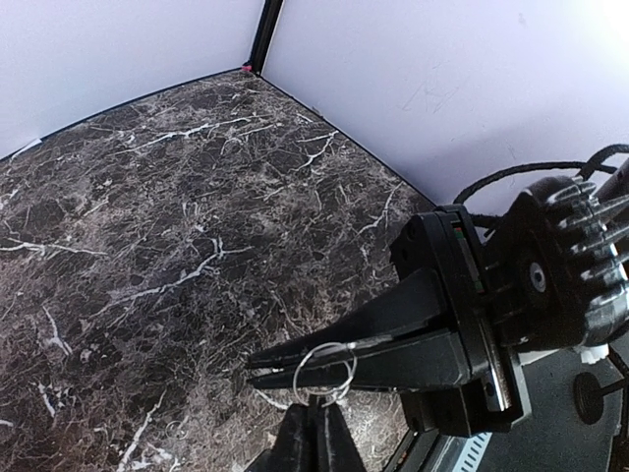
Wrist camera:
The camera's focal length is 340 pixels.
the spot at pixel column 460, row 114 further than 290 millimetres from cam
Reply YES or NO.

YES.

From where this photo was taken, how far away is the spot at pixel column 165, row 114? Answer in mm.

561

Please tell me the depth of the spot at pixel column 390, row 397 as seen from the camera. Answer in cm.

37.8

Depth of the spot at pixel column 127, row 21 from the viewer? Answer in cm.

45.0

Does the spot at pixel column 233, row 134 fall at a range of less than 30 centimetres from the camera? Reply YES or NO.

NO.

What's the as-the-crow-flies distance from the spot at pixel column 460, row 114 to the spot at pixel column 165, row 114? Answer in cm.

56.1

